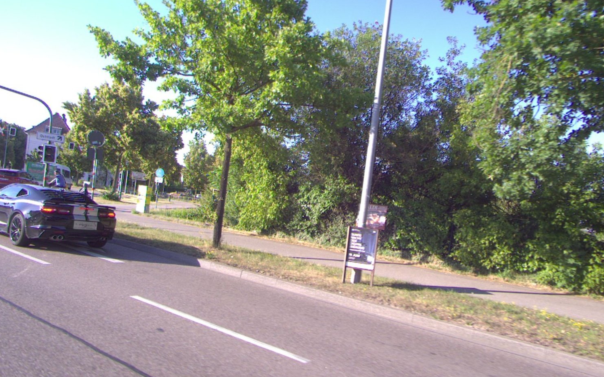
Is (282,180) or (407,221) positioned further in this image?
(282,180)

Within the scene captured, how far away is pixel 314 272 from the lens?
31.9 ft

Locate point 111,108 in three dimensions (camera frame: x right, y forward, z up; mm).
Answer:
(-14892, 33543, 6005)

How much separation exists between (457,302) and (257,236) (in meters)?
10.4

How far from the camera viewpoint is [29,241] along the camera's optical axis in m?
8.86

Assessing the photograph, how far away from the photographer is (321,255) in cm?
1325

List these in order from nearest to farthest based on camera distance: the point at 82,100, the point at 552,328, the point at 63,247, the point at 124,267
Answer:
the point at 552,328, the point at 124,267, the point at 63,247, the point at 82,100

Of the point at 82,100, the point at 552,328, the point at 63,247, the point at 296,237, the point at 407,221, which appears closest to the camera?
the point at 552,328

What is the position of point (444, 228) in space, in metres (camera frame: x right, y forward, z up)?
(4.62, 12.65, -1.25)

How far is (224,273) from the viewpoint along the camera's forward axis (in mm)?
9153

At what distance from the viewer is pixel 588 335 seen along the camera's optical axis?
250 inches

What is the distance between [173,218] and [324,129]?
11.7 metres

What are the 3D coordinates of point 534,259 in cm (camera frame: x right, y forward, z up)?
(670, 1095, -195)

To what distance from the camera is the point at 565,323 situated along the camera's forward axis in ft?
22.9

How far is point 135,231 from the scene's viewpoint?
1407cm

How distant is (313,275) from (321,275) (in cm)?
41

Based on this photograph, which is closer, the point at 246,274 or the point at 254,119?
the point at 246,274

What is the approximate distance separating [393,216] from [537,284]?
494 cm

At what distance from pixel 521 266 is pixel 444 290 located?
3.76 metres

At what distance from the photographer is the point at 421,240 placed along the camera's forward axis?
42.9 ft

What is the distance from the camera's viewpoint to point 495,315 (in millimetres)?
7164

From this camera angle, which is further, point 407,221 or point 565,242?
point 407,221

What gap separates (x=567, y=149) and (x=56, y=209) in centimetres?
1098
